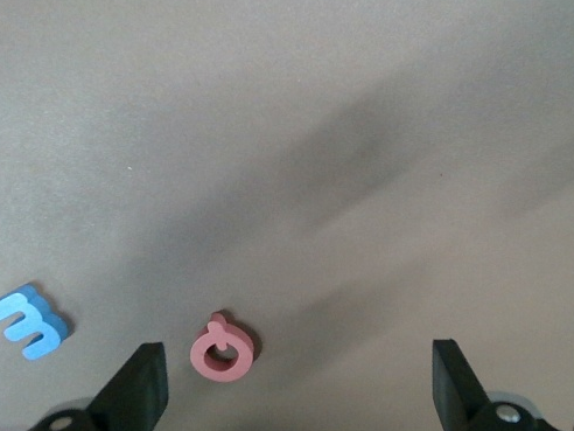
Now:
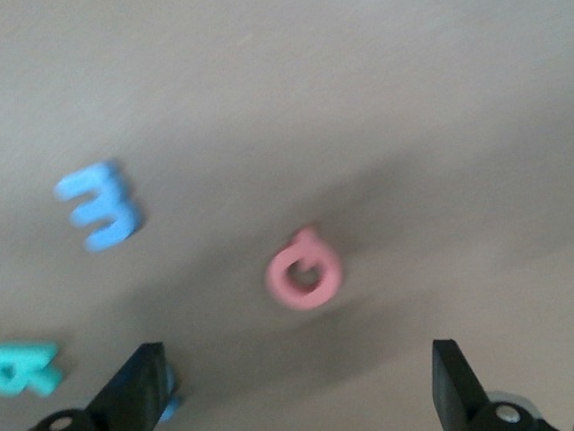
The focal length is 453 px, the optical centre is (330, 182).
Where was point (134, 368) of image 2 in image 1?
on the gripper
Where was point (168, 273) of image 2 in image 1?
[104, 366]
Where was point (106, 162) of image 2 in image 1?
[26, 287]
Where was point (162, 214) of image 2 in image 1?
[88, 319]
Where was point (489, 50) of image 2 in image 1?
[347, 151]
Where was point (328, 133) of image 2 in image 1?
[219, 236]
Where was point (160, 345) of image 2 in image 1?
on the gripper
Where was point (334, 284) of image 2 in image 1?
[250, 357]
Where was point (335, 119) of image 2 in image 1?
[223, 224]
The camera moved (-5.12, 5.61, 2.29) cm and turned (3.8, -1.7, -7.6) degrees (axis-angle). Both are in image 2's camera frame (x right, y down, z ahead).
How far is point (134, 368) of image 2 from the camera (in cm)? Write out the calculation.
Same point in image 1: it moves with the camera, so can't triangulate
Depth ≈ 12.9 cm
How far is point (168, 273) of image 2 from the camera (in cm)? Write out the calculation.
Same point in image 1: (104, 366)
Lens distortion: small
With the camera's turn undone = (104, 366) rotated by (-3.8, 1.7, 7.6) degrees = (90, 367)
Disparity in y = 367 - 273 = 94 px
Pixels from centre = 367 - 182 = 185 px
Depth = (focal length * move down - pixels from centre * move ahead) / disparity = (453 * 5.61 - 185 * 2.29) / 94 = (2541.33 - 423.65) / 94 = 2117.68 / 94 = 22.5 cm
